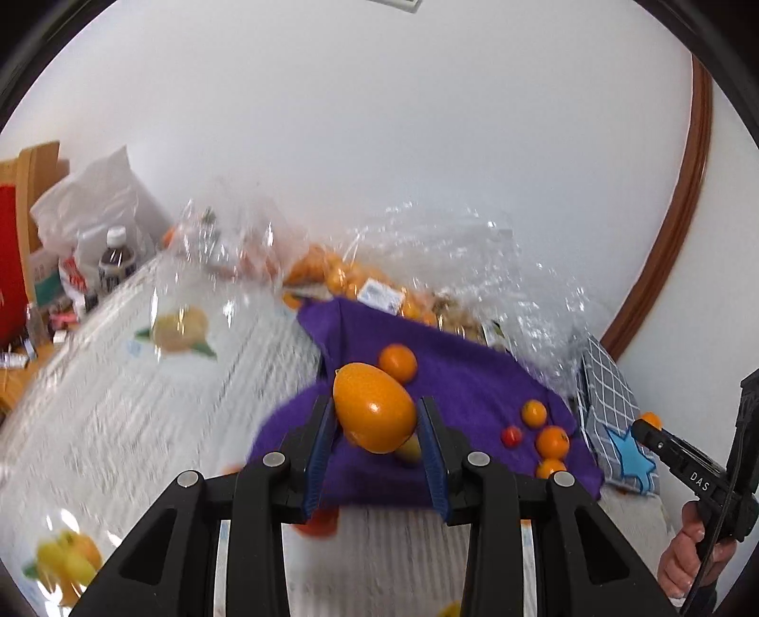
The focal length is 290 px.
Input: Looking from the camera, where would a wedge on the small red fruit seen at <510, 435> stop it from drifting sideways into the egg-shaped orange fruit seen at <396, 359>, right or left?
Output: left
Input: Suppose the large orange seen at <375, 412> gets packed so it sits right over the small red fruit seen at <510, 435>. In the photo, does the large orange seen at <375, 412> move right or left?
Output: right
